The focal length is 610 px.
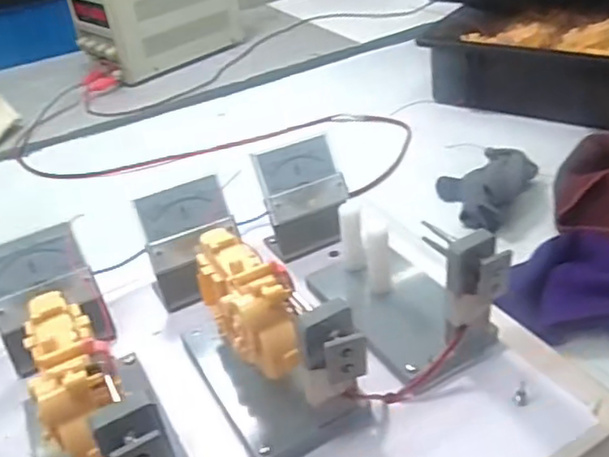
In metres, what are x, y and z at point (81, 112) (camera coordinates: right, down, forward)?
(-0.330, -0.172, 0.916)

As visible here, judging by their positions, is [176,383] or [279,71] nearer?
[176,383]

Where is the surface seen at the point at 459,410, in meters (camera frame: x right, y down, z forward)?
(0.087, 0.102, 0.337)

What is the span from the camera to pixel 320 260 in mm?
462

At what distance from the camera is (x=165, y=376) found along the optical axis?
0.373 metres

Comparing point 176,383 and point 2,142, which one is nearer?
point 176,383

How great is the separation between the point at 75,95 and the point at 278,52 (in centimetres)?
35.2

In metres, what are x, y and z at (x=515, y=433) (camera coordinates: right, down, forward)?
(0.113, 0.109, 0.320)

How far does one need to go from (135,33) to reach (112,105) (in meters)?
0.126

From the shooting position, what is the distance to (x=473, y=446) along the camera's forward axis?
317 millimetres

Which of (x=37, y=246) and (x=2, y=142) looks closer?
(x=37, y=246)

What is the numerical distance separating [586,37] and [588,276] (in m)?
0.465

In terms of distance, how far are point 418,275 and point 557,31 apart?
58.3 centimetres

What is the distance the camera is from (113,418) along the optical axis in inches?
9.87

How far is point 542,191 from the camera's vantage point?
62.3cm

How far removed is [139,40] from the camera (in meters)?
0.975

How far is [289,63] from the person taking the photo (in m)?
1.046

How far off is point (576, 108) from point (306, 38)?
0.555 m

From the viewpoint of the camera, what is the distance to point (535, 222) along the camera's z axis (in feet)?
1.917

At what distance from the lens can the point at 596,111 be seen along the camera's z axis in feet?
2.382

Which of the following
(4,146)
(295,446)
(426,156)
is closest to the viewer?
(295,446)

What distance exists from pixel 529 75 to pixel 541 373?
0.500m

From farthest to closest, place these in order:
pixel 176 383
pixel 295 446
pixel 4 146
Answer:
pixel 4 146 → pixel 176 383 → pixel 295 446
